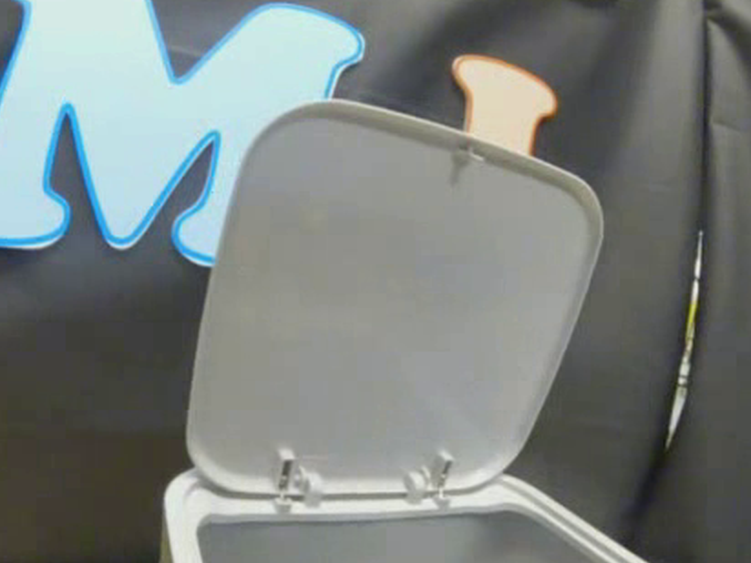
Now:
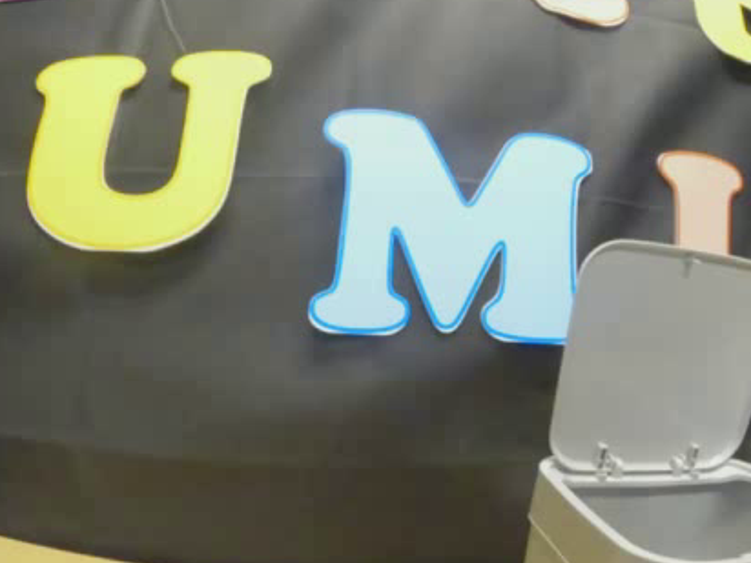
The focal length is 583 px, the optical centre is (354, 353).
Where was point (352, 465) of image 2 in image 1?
out of view
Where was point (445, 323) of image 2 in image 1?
[120, 236]
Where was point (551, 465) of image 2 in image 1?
[193, 482]
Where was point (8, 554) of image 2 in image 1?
out of view
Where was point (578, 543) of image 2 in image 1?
out of view
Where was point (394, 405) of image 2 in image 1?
[40, 349]
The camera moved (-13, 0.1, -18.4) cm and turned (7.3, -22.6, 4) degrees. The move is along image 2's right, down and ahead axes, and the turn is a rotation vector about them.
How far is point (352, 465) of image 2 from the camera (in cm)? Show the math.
Same point in image 1: out of view, so can't triangulate
Estimated depth ≈ 74.3 cm
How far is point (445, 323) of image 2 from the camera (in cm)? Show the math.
Same point in image 1: (120, 236)
Lens distortion: too large to triangulate
Estimated depth ≈ 72.4 cm
